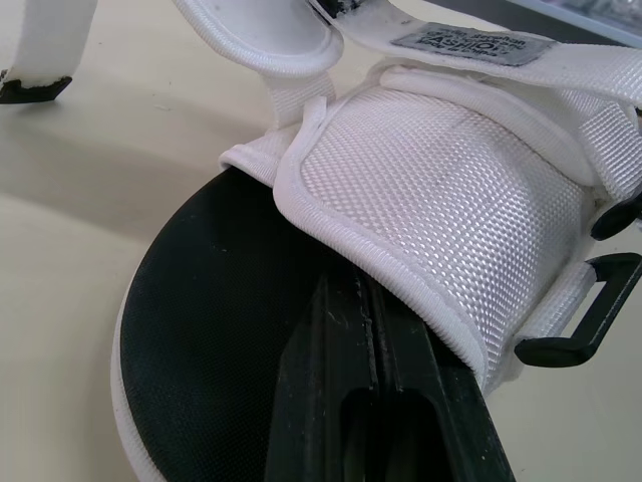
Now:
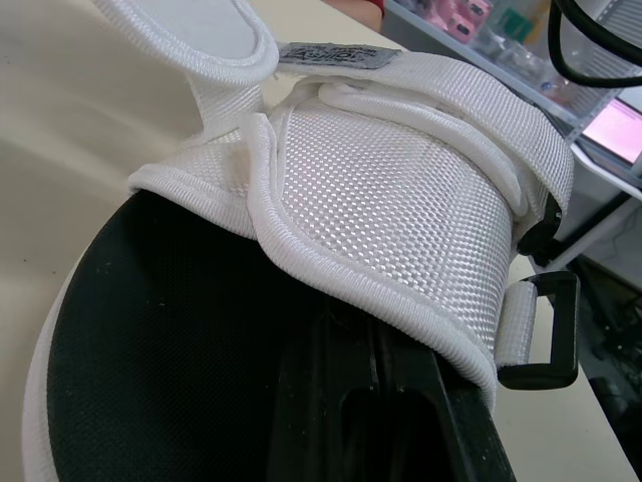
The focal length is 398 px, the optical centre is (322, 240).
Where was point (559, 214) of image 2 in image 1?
moved
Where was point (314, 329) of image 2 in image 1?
on the gripper
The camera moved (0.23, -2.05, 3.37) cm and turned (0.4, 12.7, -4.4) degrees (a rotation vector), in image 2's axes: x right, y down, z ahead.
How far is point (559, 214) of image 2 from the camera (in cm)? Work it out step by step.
Same point in image 1: it moved, so can't triangulate
Depth by eye ≈ 9.0 cm
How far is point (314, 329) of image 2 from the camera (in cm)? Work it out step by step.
Same point in image 1: it moves with the camera, so can't triangulate
Depth by eye ≈ 6.3 cm
